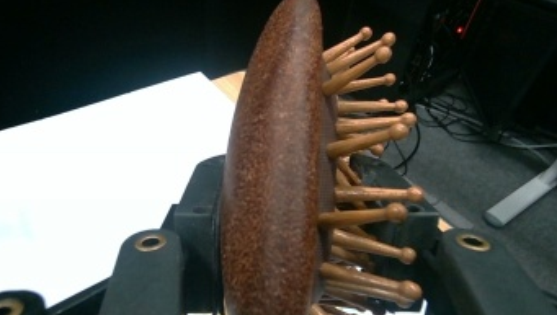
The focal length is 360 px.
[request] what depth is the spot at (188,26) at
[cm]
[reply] 117.3 centimeters
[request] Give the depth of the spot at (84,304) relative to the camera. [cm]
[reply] 6.2 centimeters
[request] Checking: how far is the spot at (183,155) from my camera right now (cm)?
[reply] 44.8 centimeters
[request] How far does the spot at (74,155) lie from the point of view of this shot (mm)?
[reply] 425 millimeters
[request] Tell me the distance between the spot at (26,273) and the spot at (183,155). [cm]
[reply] 20.6 centimeters
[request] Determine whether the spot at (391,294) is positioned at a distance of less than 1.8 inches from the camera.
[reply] No
